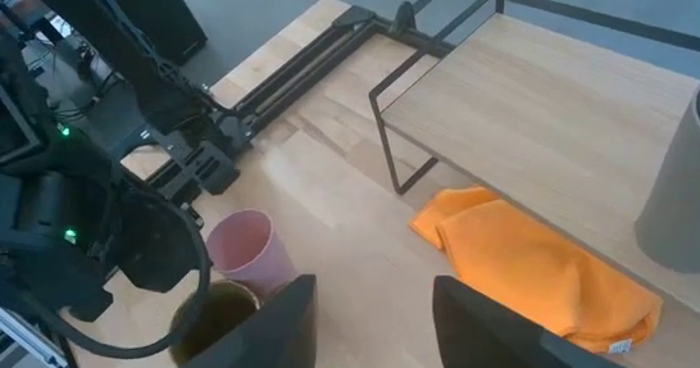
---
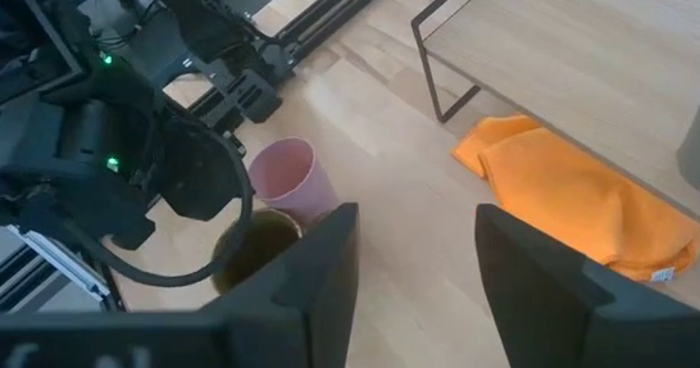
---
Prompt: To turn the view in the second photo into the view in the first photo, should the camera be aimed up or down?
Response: Up.

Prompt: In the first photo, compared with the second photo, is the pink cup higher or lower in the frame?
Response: Lower.

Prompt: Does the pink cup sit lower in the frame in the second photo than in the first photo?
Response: No.

